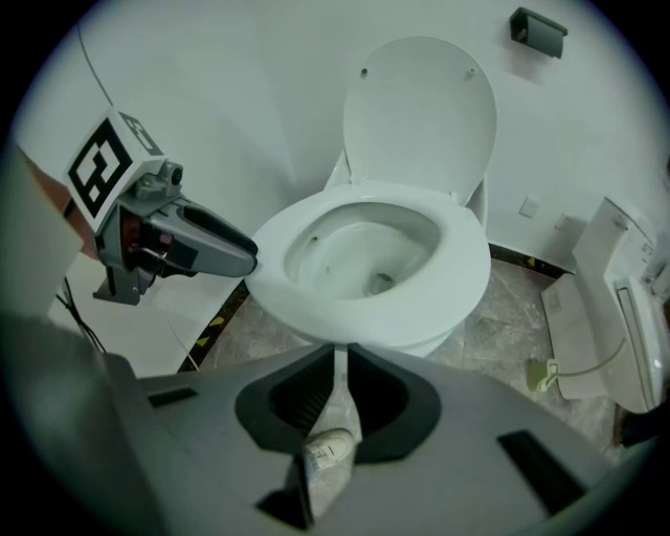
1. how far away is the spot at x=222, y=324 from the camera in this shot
Close to 0.610 m.
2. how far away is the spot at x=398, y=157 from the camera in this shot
Close to 0.347 m.
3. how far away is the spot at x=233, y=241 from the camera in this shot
Close to 0.166 m.
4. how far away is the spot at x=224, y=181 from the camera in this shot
Close to 0.536 m.
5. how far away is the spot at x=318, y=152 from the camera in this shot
Close to 0.725 m.
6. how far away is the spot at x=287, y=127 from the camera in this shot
Close to 0.658 m.
